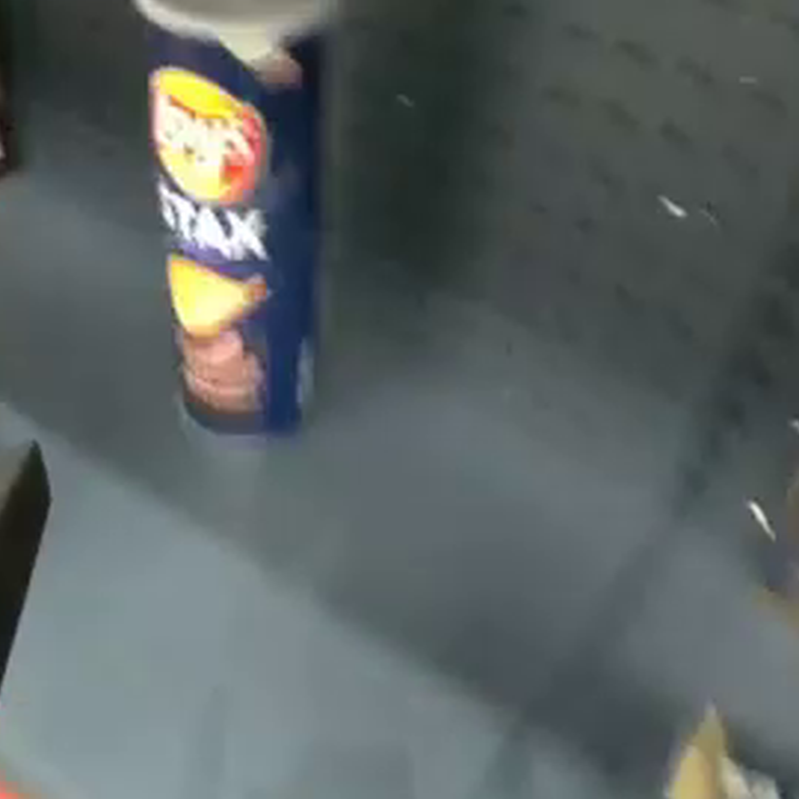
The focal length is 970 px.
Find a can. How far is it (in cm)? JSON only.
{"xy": [238, 25], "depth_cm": 31.5}
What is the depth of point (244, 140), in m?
0.347
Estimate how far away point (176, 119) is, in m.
0.345
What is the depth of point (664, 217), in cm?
38.6
